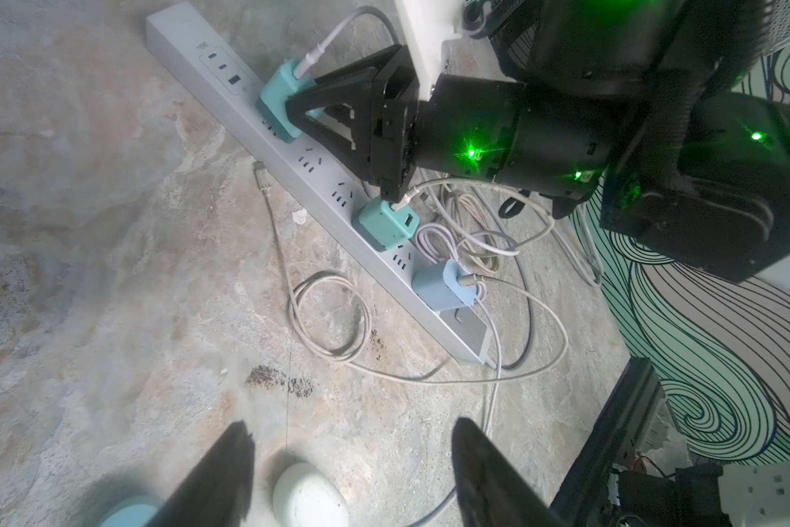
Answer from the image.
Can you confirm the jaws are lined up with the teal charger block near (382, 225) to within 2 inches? yes
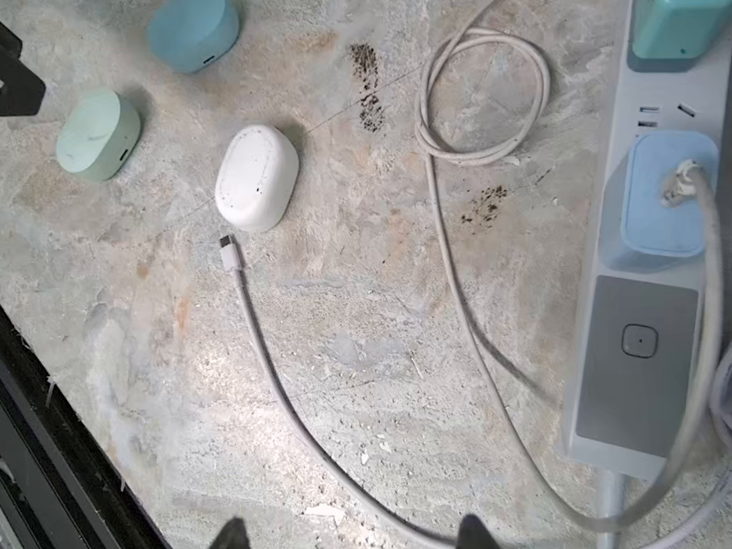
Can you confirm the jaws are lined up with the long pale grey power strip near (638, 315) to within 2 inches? no
